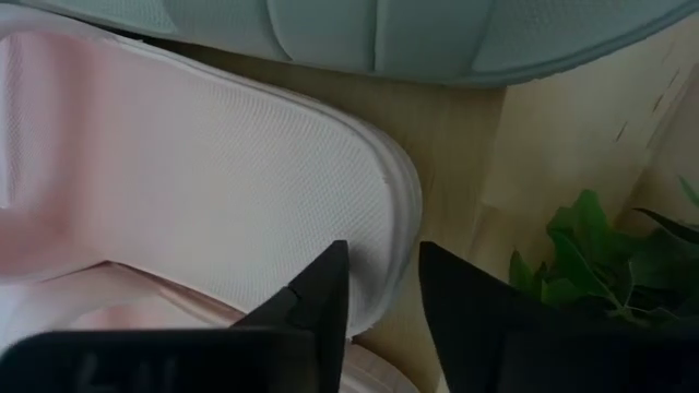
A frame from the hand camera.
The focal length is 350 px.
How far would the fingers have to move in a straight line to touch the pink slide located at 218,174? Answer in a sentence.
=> The pink slide located at 218,174 lies roughly 7.2 centimetres from the fingertips.
